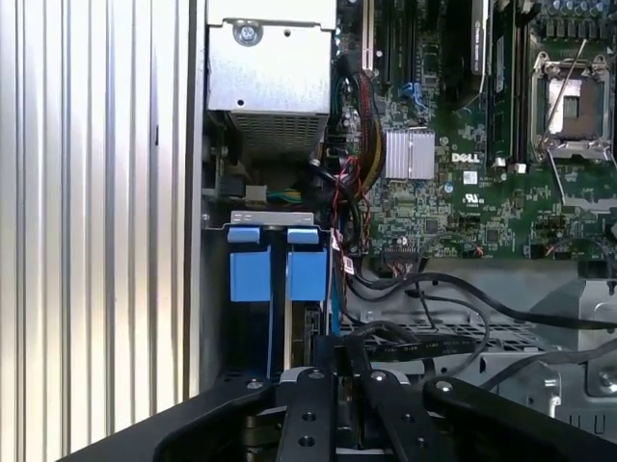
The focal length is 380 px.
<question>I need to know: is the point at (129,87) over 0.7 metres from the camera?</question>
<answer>nope</answer>
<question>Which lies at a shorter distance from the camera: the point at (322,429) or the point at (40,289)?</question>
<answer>point at (322,429)</answer>
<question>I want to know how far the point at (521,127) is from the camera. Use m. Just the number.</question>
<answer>0.338</answer>
